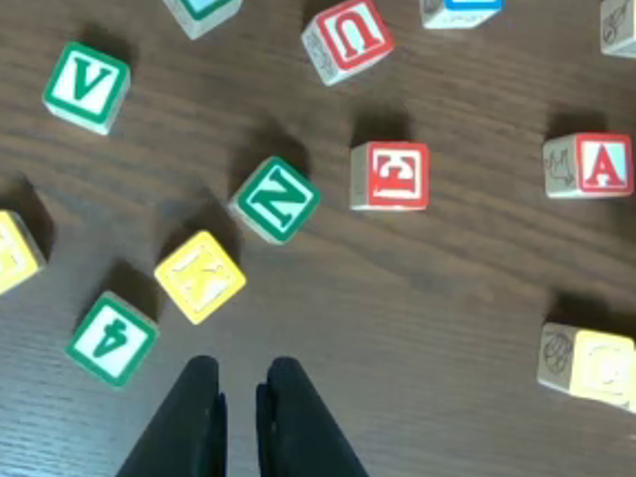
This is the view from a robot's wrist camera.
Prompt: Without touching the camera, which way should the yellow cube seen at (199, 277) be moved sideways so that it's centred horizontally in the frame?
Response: right

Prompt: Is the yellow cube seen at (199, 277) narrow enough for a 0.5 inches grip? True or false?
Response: false

